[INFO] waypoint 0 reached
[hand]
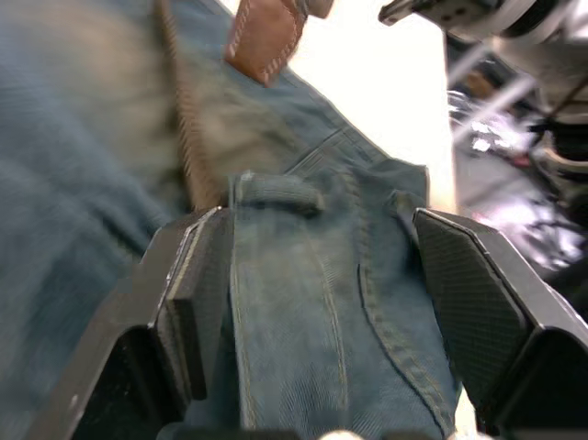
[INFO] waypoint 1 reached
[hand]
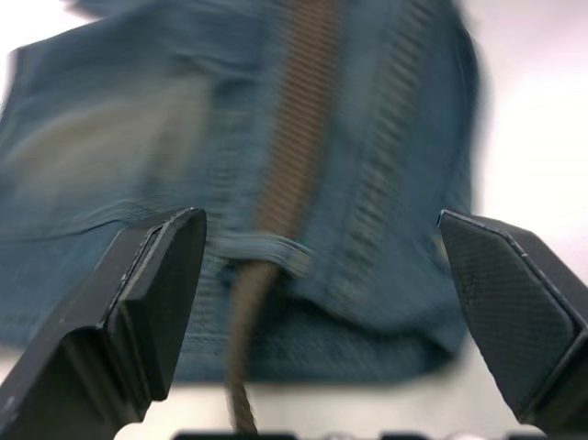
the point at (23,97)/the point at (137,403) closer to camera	The point at (137,403)
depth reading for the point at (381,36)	18 cm
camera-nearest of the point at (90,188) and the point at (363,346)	The point at (363,346)
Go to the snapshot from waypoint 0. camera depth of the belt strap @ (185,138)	21 cm
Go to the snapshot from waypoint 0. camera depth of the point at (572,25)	23 cm
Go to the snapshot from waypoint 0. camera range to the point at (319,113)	32 cm
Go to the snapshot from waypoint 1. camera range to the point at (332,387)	14 cm
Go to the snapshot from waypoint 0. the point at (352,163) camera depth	30 cm
